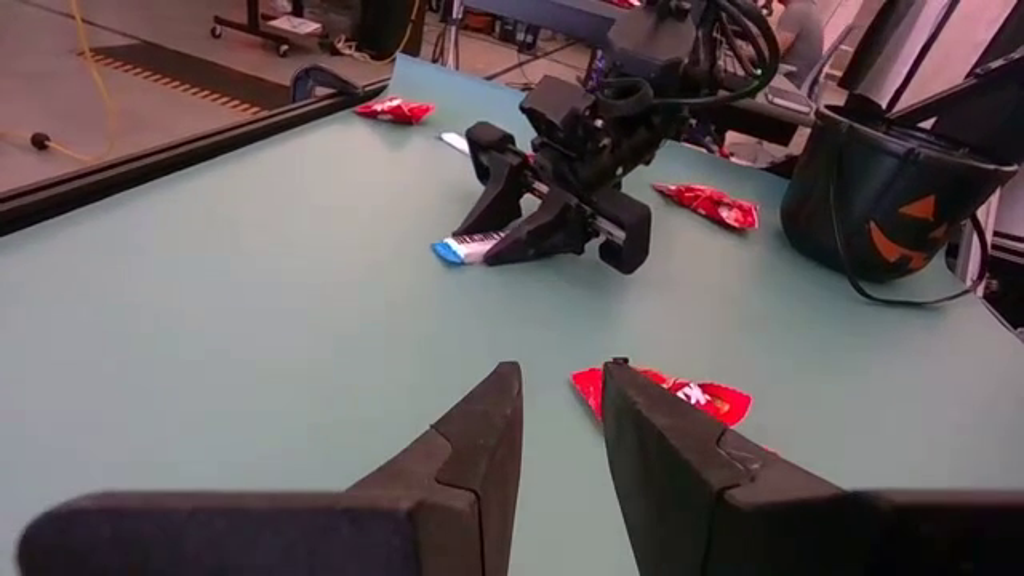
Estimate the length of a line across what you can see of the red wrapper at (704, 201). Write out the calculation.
Actual size ≈ 11.4 cm
Edges: (658, 184), (757, 221)
Size in the image = √((757 - 658)² + (221 - 184)²) = 106 px
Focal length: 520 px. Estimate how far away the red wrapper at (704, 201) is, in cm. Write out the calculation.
Depth = focal length · actual size / size in the image = 520 · 11.4 / 106 = 55.9 cm
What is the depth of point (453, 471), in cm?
6.2
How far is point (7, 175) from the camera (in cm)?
187.6
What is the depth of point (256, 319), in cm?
29.1
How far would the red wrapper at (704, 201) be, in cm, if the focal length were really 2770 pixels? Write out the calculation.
Depth = focal length · actual size / size in the image = 2770 · 11.4 / 106 = 297.9 cm
